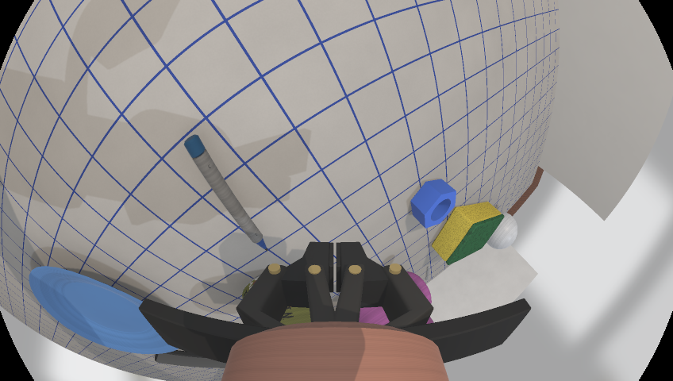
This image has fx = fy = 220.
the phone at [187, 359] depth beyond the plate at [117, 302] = 99 mm
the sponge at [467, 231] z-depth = 223 mm
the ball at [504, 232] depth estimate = 284 mm
